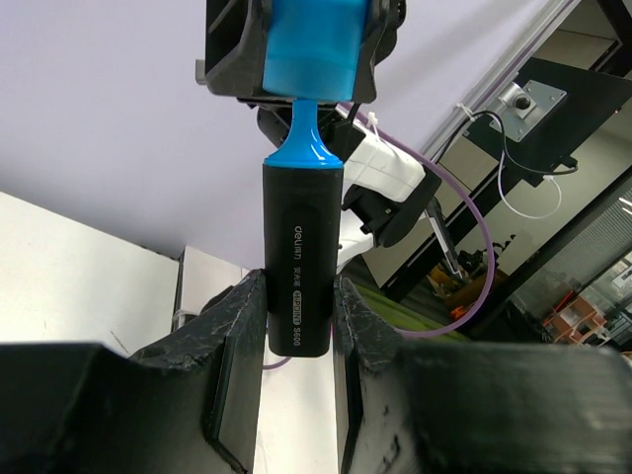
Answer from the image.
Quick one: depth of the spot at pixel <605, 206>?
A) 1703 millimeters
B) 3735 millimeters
B

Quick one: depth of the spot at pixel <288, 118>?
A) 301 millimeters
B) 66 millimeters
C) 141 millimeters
A

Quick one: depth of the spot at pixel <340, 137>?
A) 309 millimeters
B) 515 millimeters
A

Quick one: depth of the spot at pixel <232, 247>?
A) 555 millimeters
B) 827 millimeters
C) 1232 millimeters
B

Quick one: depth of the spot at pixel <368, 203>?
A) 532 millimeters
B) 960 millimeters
A

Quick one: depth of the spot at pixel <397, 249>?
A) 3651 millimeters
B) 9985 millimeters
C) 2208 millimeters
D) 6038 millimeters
A

